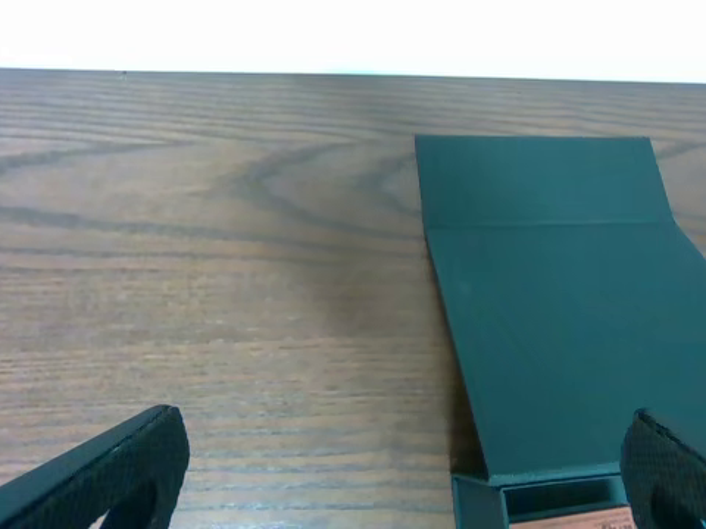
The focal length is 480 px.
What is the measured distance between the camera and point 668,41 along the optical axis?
369mm

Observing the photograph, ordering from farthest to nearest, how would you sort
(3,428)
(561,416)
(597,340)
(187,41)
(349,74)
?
(349,74) > (187,41) > (3,428) > (597,340) > (561,416)

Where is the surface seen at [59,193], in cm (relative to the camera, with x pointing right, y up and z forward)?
(-19.6, 4.8, 34.0)

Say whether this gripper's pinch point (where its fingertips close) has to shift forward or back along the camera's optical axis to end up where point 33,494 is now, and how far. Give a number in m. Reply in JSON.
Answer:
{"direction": "back", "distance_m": 0.031}

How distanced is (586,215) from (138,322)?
32.3 cm

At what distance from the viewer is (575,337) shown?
26.9 centimetres

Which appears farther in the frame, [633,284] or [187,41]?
[187,41]

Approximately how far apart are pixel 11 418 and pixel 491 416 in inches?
10.63

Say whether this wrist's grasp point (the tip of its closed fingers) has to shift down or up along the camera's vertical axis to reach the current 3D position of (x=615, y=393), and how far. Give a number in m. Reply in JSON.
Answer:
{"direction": "down", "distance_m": 0.035}

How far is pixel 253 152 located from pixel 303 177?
1.63 inches

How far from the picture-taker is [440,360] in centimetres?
31.0

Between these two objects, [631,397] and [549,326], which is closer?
[631,397]

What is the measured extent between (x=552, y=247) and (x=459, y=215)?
0.230 feet

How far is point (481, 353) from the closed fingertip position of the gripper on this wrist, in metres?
0.178

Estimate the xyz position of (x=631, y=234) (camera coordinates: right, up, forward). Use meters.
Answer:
(0.210, 0.023, 0.339)

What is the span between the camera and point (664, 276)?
30.7cm

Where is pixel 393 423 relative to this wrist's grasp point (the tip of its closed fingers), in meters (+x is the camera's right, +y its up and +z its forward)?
(0.017, -0.065, 0.201)

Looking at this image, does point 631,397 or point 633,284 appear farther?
point 633,284

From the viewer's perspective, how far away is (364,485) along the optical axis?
11.16 inches

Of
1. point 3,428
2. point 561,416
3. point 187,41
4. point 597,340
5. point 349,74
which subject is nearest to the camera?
point 561,416

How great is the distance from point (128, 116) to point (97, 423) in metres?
0.213

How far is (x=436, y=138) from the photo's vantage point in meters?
0.368

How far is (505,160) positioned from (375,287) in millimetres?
147

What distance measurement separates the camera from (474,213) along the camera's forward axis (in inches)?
13.65

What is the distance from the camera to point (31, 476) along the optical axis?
6.9cm

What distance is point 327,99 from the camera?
0.377 meters

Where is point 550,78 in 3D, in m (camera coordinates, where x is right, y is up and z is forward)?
(0.172, 0.162, 0.399)
